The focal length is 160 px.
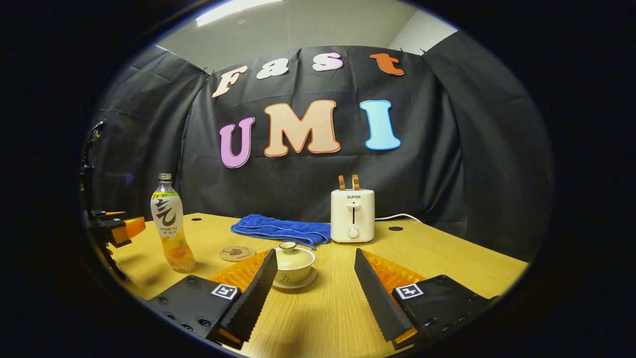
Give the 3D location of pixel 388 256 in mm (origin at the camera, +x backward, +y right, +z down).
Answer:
(-327, 173, 204)

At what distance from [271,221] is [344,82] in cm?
91.5

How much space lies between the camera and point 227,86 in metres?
0.898

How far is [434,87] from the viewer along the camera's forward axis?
1.921 feet

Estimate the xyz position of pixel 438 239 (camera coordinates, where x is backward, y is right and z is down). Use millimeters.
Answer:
(-360, 371, 197)

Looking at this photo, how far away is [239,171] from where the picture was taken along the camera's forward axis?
0.823m

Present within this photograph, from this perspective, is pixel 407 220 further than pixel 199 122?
No

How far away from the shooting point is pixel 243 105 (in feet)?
2.760

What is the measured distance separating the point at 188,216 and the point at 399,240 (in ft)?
3.593

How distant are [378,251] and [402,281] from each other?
0.335 meters

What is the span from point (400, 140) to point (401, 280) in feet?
2.475

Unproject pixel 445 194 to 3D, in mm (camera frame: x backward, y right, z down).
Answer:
(-581, 606, 60)

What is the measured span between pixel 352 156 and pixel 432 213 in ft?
1.681

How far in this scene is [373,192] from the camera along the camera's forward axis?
44.3 cm

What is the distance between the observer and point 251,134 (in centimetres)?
81.2

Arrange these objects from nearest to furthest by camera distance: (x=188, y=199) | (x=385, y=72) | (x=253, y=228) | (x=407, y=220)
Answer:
(x=253, y=228), (x=407, y=220), (x=385, y=72), (x=188, y=199)

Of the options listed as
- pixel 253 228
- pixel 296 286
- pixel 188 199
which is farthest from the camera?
pixel 188 199

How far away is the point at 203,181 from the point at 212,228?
1.740 feet

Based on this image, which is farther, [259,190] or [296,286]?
[259,190]

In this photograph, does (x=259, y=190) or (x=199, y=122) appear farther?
(x=199, y=122)

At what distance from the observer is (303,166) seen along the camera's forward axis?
0.767 m

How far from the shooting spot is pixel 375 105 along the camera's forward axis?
0.717 metres

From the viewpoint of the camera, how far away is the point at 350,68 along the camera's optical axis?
2.467 feet
